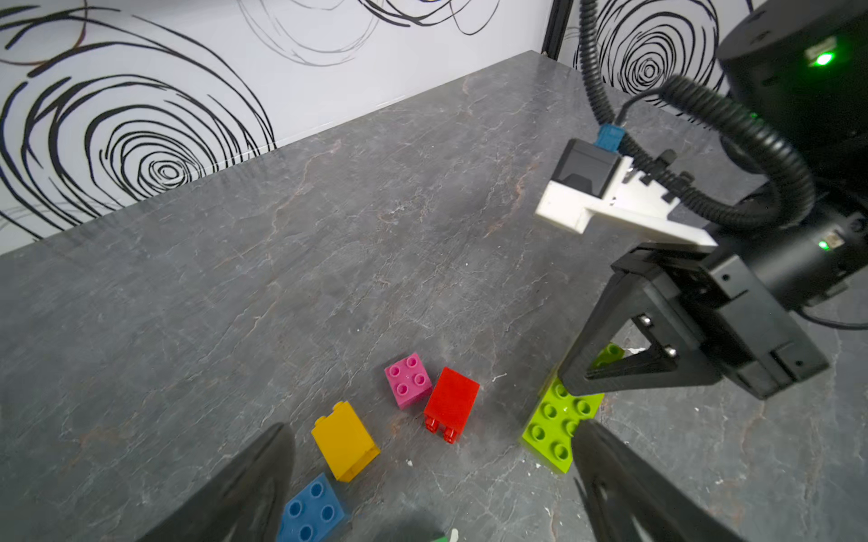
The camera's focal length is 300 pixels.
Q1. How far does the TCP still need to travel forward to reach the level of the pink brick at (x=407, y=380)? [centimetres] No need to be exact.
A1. That'd be 13 cm.

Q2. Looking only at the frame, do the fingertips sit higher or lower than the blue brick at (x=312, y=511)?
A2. In the frame, the fingertips appear higher than the blue brick at (x=312, y=511).

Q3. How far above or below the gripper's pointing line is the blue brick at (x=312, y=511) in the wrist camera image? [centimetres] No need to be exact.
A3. Shift 14 cm down to line up.

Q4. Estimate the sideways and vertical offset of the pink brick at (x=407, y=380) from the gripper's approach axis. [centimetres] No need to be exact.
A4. It's 2 cm left and 10 cm down.

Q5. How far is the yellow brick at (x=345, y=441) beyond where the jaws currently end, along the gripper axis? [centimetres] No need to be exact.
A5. 8 cm along the approach axis.

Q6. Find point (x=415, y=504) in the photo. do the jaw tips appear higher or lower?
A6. In the photo, the jaw tips appear higher than point (x=415, y=504).

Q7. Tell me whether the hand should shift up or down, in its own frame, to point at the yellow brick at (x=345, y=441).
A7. The gripper should go down.

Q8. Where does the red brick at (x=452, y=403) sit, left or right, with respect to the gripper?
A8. Should be right.

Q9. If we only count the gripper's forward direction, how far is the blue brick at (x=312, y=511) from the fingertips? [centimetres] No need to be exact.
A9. About 5 cm.

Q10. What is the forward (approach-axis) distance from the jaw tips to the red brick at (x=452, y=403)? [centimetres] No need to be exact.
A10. 11 cm in the pointing direction.

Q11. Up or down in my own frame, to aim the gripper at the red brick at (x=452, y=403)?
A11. You'd move down.

